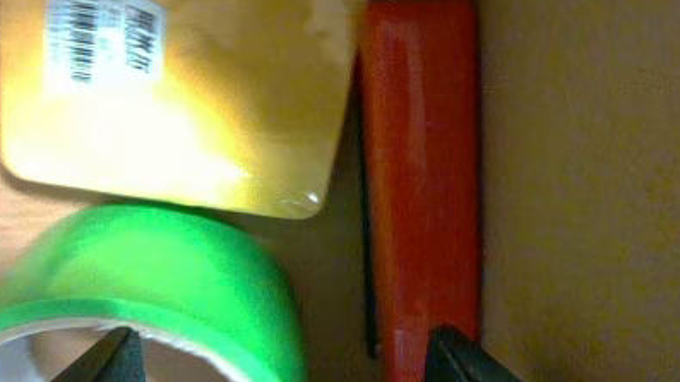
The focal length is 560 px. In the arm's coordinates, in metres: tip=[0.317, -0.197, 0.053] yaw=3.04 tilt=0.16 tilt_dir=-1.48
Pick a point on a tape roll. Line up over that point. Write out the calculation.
Tape roll: at (155, 269)
Going straight down, the gripper lands at: (294, 216)
Error right in the picture ≈ -0.029 m
Error up in the picture ≈ 0.002 m
Picture right, in the arm's axes = (cos(yaw), sin(yaw)) = (cos(3.04), sin(3.04)) = (-0.995, 0.101)
Picture up, in the arm's axes = (-sin(yaw), cos(yaw)) = (-0.101, -0.995)
Move = error right * picture right + error up * picture up = -0.029 * (-0.995, 0.101) + 0.002 * (-0.101, -0.995) = (0.029, -0.005) m
Target = tip + move = (0.317, -0.197) + (0.029, -0.005) = (0.346, -0.202) m
Distance to move = sqrt(0.029^2 + (-0.005)^2) = 0.029 m
Lined up before moving (within 0.02 m)? 0.029 >= 0.02, so no
